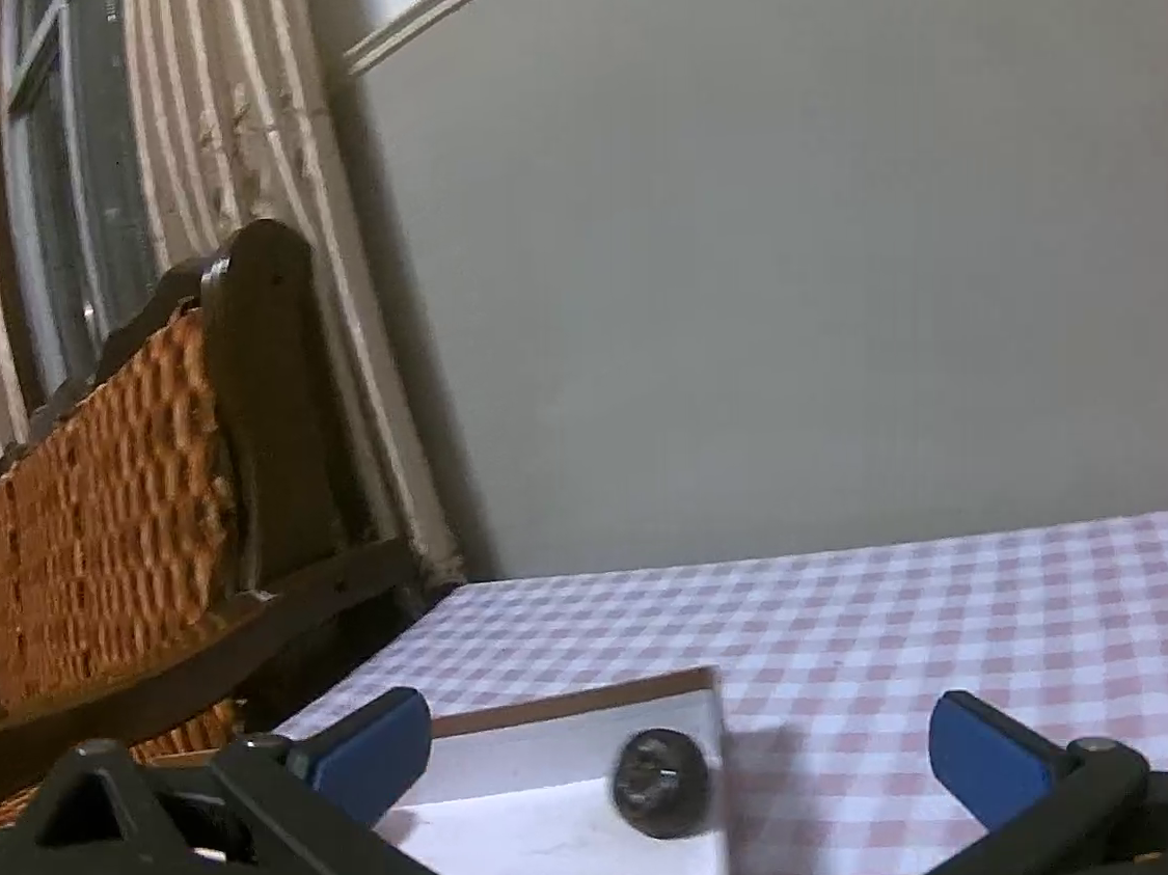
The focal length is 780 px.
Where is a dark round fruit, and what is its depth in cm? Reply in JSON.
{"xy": [660, 783], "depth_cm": 27.3}
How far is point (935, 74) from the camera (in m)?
0.428
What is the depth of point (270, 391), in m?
0.615
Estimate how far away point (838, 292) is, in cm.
50.8
